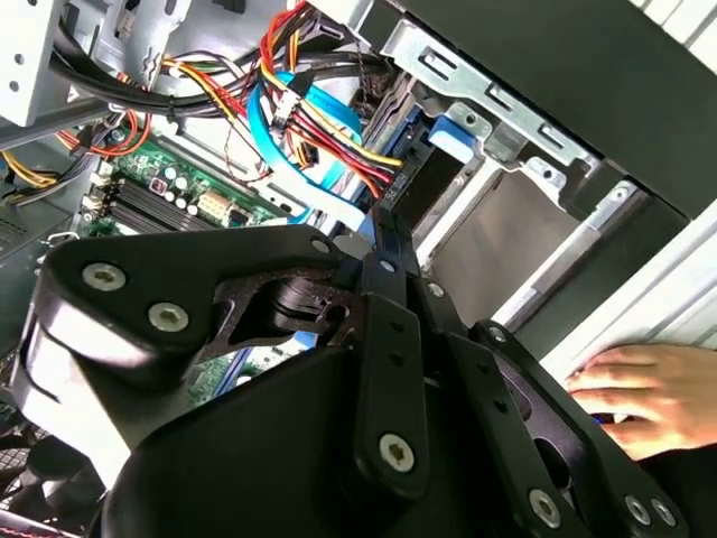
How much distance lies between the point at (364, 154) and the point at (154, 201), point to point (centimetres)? about 21.6 centimetres
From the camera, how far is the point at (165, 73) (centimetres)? about 26.6 centimetres
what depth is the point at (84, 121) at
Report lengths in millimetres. about 258 millimetres
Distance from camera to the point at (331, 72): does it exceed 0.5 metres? no
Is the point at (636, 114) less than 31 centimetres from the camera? yes
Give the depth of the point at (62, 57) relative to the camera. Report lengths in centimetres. about 20.2 centimetres
